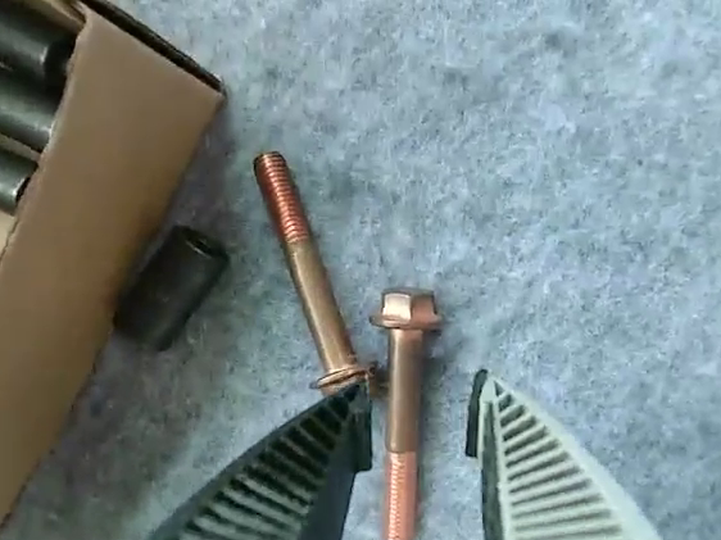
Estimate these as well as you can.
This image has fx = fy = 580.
Prompt: Report the depth value at the loose black sleeve. (Unit: inches) A rough figure will do. Tell me briefly.
Response: 6 in from the camera.

